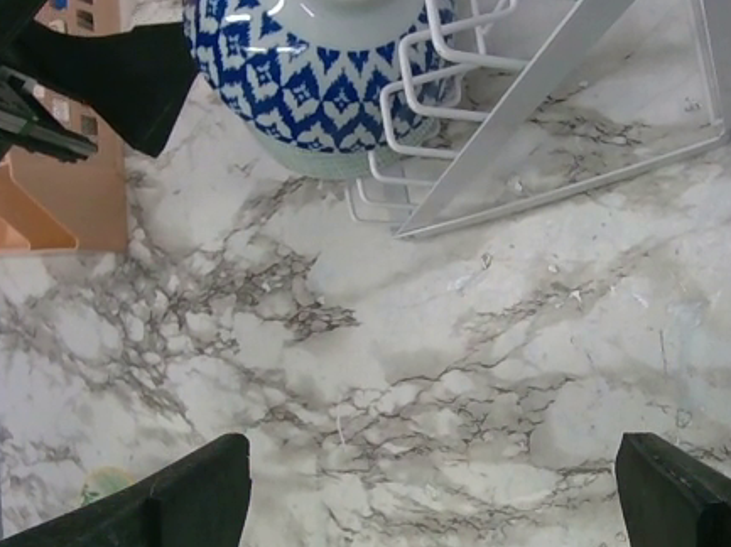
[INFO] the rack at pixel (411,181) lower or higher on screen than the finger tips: higher
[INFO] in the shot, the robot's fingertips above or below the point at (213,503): above
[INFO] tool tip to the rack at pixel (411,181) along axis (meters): 0.210
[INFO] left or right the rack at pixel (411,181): left
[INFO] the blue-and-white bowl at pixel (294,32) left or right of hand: left
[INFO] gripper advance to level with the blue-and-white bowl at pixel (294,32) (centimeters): 14.7
